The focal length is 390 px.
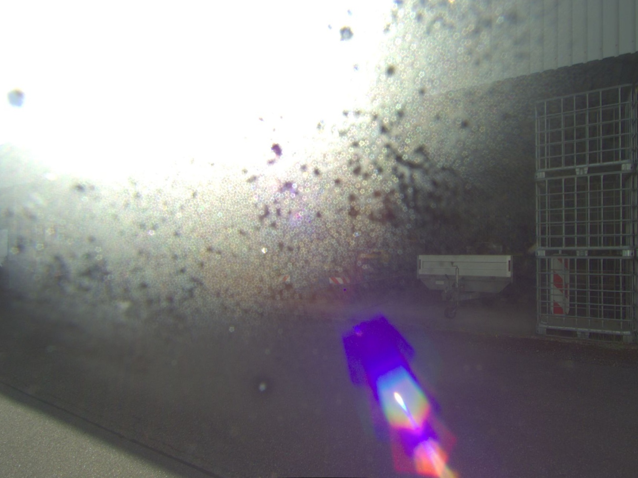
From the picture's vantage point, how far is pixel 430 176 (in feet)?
59.3

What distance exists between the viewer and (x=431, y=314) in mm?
7861

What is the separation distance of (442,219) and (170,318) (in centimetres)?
1519

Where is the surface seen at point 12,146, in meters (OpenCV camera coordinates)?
(-12.55, -3.65, 16.19)

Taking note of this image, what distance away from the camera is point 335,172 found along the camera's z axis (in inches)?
704

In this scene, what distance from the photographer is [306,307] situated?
355 inches

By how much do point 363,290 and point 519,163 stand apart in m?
8.74

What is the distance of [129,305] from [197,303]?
173 centimetres

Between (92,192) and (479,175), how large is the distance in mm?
23527

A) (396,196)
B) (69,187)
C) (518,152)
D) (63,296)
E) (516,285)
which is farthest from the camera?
(69,187)

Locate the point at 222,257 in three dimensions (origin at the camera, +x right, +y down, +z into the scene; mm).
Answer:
(-2870, 517, 11667)

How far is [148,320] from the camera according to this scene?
7.91 metres

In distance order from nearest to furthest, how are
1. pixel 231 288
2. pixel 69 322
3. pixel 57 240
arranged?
pixel 69 322 → pixel 231 288 → pixel 57 240

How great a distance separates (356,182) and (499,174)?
6.62 meters

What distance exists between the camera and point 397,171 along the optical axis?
57.4 feet

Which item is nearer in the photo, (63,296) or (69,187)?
(63,296)

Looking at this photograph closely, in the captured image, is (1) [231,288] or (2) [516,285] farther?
(1) [231,288]

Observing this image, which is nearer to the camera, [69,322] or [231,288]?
[69,322]

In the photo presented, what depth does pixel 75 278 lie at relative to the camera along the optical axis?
1409 cm

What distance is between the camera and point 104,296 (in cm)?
1139

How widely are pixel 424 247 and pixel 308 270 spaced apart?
8.22 metres

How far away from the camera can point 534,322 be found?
6.97m

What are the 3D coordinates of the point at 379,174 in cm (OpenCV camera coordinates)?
(283, -288, 1818)
